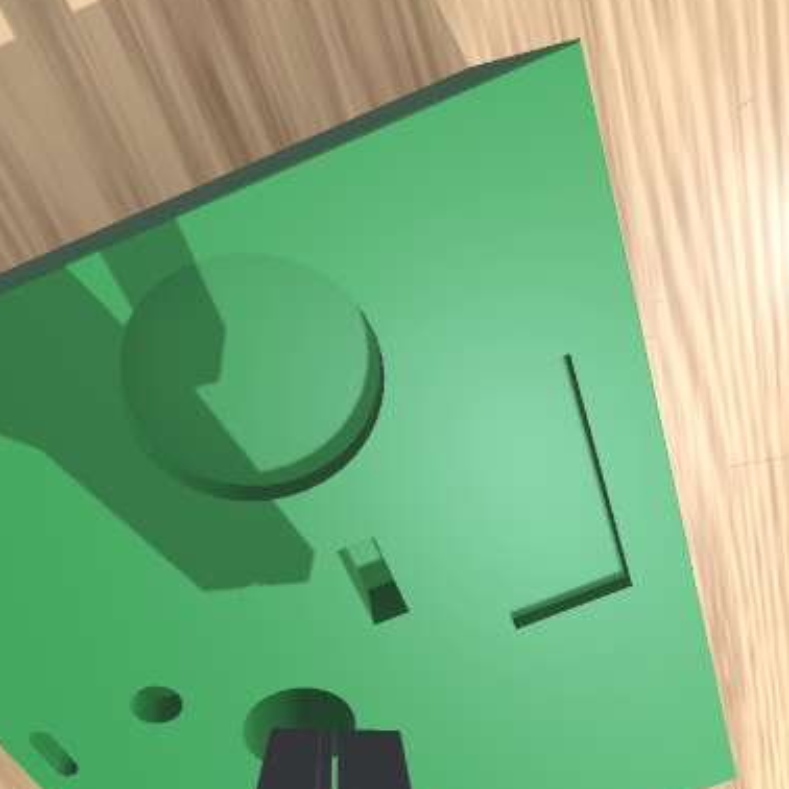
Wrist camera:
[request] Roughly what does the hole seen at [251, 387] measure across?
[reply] About 5 cm
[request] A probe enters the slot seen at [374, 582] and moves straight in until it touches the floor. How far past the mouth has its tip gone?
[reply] About 1 cm
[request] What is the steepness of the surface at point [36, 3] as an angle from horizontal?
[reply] About 0°
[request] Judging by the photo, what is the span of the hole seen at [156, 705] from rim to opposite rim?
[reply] About 1 cm
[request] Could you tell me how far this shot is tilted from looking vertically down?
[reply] About 26°
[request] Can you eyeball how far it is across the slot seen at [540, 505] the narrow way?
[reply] About 3 cm
